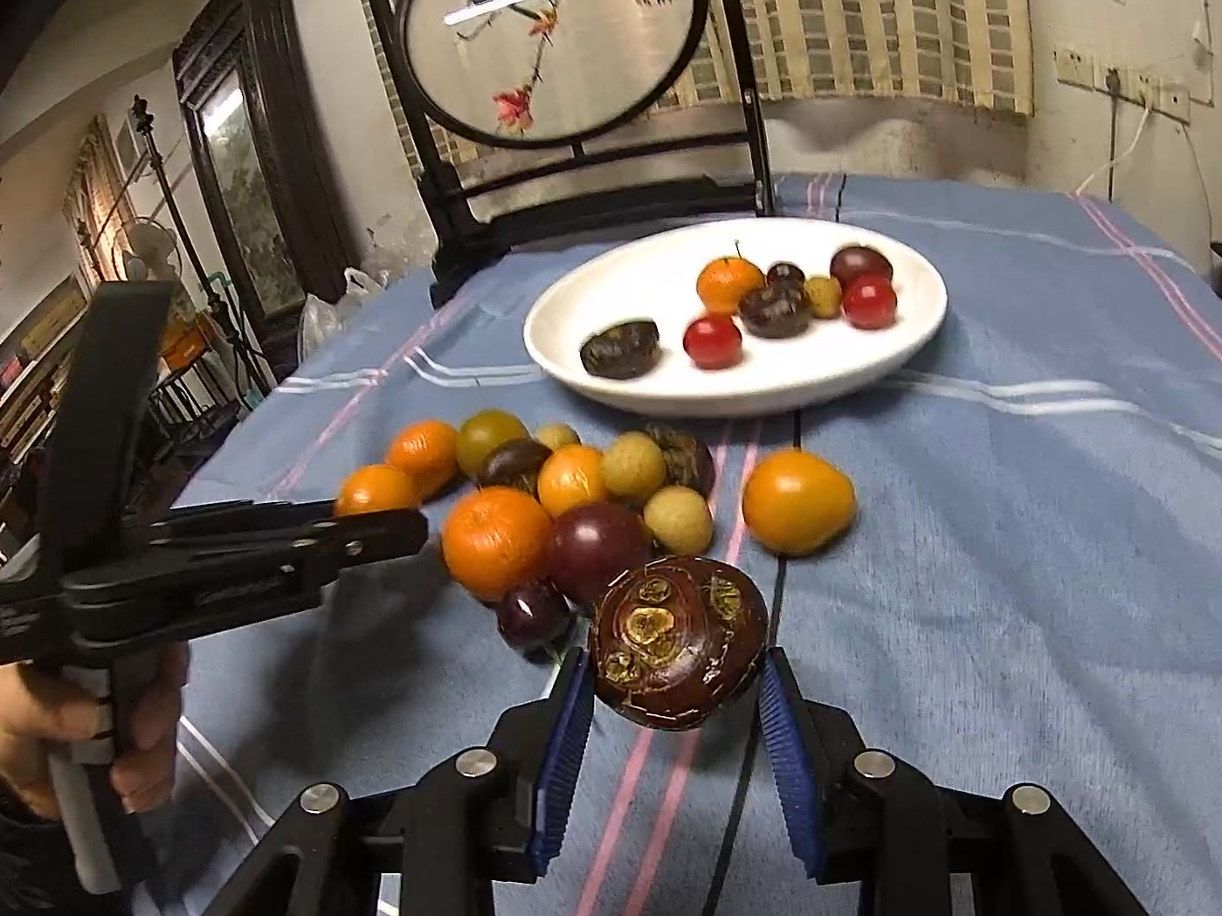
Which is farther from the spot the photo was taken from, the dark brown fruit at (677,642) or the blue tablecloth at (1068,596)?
the blue tablecloth

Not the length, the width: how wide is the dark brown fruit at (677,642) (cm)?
3.7 cm

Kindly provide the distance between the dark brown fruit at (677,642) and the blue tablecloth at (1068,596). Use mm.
150 mm

